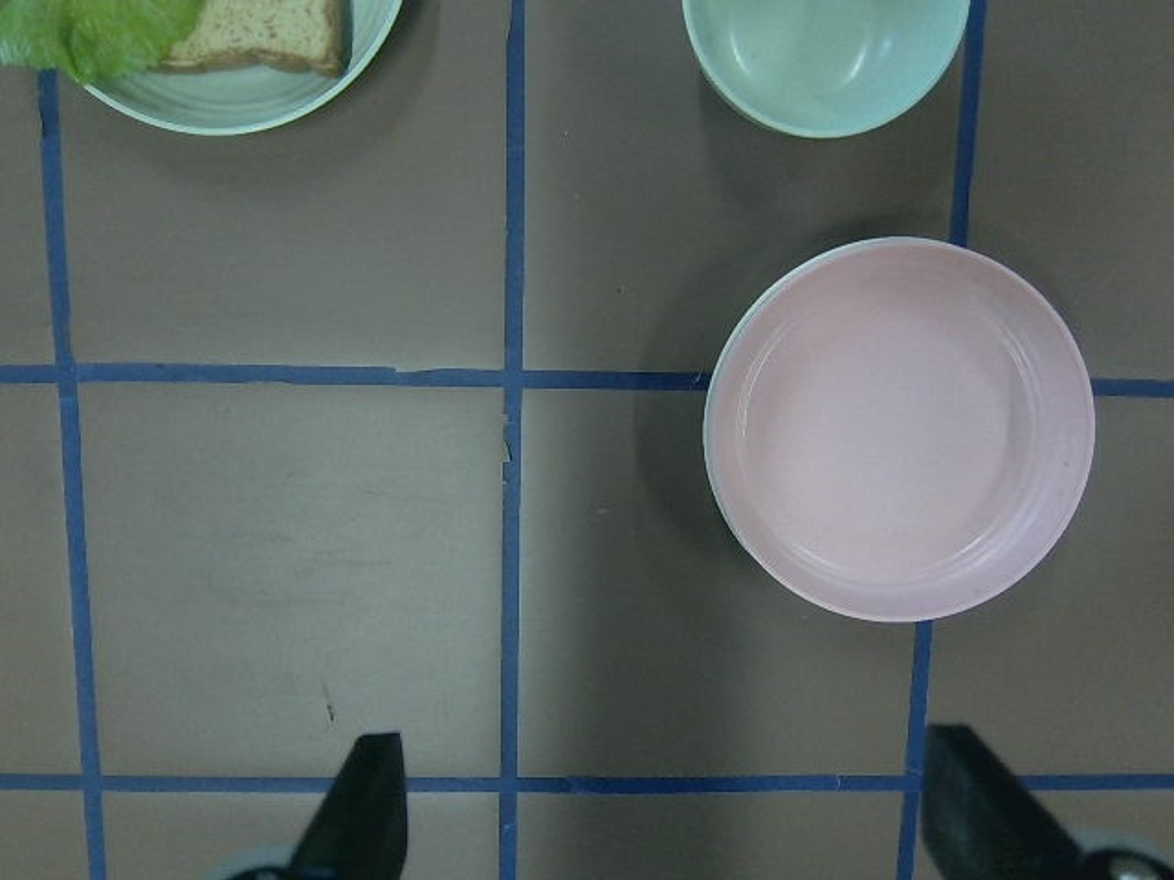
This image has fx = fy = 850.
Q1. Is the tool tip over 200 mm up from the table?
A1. Yep.

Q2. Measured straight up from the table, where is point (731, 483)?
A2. 24 mm.

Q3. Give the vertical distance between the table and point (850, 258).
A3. 31 mm.

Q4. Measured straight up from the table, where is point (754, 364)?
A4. 18 mm.

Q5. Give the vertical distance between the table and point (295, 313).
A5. 0 mm.

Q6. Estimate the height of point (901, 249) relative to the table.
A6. 30 mm.

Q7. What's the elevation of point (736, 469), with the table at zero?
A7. 19 mm.

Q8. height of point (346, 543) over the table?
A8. 0 mm.

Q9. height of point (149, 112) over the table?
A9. 20 mm.

